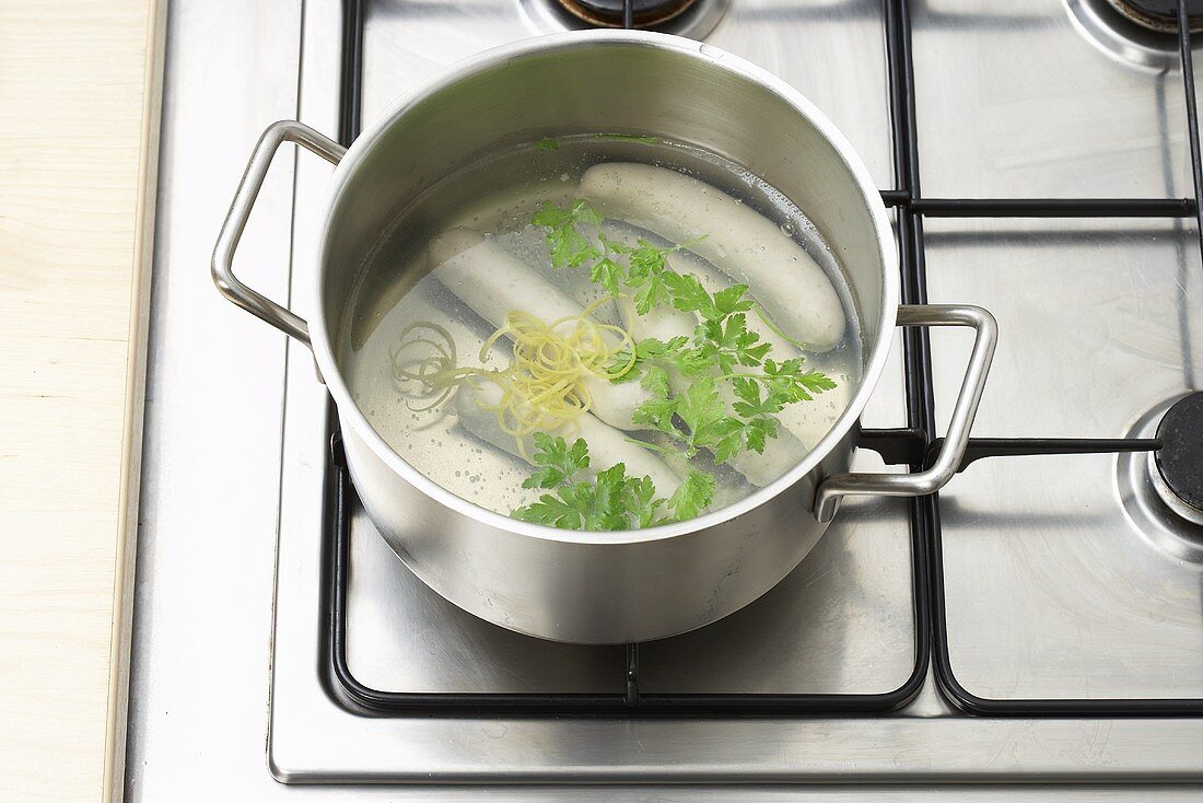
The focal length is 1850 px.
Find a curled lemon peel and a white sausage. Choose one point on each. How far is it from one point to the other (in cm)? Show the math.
Curled lemon peel: at (527, 371), depth: about 80.2 cm
White sausage: at (724, 242), depth: about 84.8 cm
Difference in the image plane: about 10.7 cm
Depth difference = 84.8 - 80.2 = 4.6 cm
Total distance = sqrt(difference in the image plane^2 + depth difference^2) = sqrt(10.7^2 + 4.6^2) = 11.6 cm
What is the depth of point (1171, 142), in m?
0.88
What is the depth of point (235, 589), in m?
0.81
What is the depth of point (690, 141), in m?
0.85
